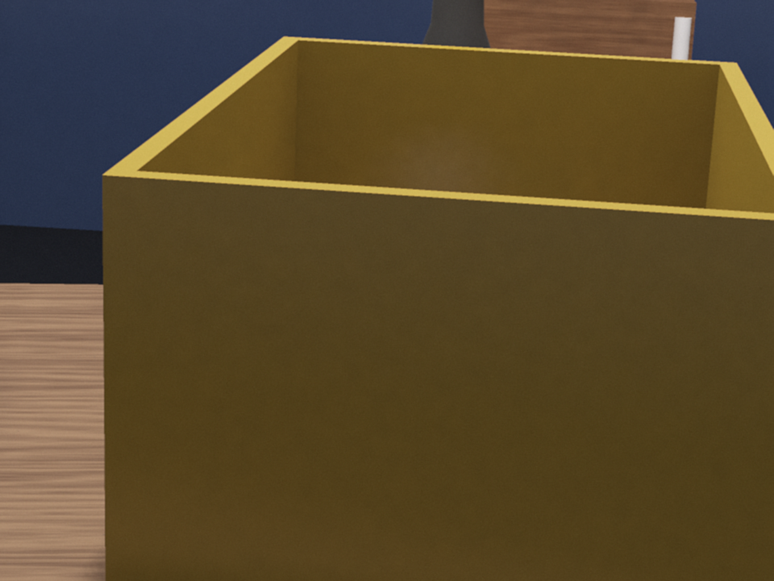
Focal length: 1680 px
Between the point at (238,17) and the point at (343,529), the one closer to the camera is the point at (343,529).
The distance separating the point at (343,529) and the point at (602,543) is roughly 10 cm.
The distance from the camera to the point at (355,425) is 63 cm.
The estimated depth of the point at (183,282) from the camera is 62 cm.
